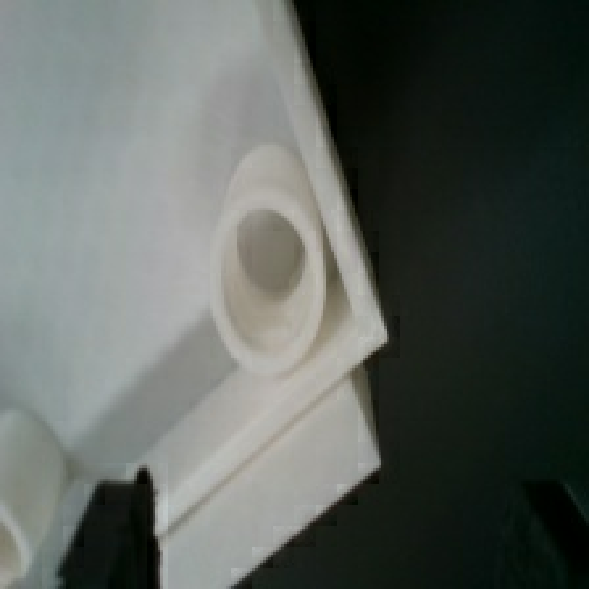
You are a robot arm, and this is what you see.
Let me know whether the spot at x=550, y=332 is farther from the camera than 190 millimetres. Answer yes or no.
No.
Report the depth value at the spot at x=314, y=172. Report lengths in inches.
4.2 inches.
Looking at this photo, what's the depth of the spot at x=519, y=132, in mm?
133 millimetres.
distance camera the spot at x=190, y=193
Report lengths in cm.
13.6 centimetres.
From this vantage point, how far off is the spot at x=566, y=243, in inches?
5.6 inches.
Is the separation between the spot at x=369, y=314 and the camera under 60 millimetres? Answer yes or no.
No.
